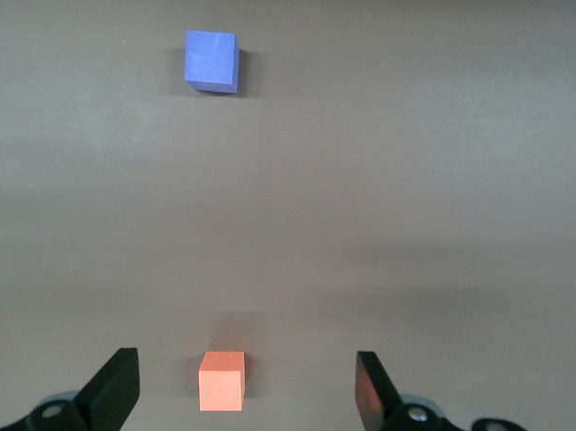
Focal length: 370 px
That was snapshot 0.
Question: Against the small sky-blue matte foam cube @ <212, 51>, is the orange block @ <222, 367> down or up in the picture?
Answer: down

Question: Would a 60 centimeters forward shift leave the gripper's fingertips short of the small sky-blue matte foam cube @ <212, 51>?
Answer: Nope

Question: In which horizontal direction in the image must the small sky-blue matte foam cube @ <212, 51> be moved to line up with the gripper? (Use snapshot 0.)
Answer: right

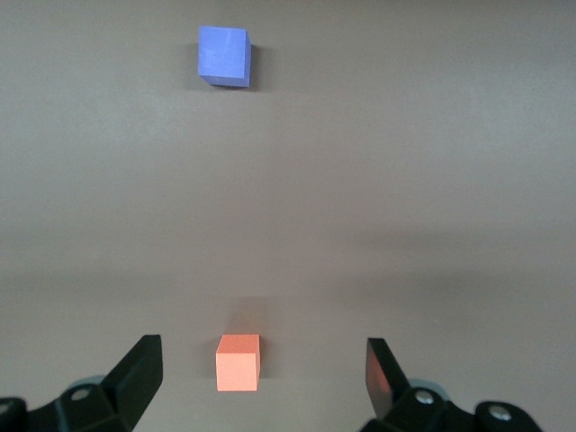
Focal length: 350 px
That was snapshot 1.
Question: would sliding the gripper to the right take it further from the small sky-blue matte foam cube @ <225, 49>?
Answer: Yep

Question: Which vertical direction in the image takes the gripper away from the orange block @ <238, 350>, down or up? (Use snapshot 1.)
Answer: up

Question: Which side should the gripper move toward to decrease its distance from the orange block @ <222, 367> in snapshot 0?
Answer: left

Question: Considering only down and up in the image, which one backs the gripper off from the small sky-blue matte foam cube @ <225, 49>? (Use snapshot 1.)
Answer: down

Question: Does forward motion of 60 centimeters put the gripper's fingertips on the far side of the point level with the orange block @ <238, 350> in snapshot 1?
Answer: Yep

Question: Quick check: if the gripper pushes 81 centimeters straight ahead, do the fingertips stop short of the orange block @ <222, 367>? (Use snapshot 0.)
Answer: Nope

